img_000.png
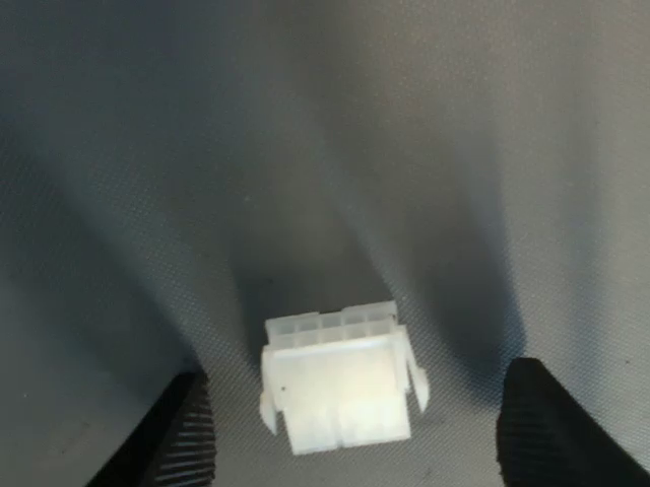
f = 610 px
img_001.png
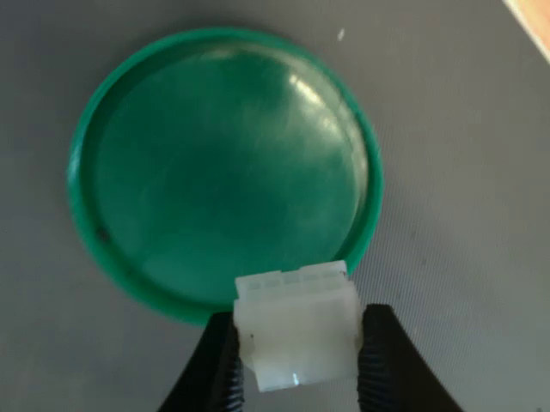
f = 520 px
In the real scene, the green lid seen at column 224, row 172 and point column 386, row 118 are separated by 2.0 inches, point to point.
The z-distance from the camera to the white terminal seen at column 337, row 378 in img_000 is 4.4 inches.
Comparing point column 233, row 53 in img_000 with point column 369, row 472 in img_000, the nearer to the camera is point column 233, row 53 in img_000.
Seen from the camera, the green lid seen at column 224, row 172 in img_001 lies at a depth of 6.2 inches.
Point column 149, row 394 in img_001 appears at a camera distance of 7.3 inches.
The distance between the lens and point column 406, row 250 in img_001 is 6.8 inches.
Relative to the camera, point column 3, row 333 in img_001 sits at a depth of 6.8 inches.
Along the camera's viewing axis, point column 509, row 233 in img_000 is 4.4 inches out.
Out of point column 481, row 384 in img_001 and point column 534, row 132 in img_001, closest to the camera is point column 534, row 132 in img_001.
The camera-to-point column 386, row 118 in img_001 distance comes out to 6.1 inches.
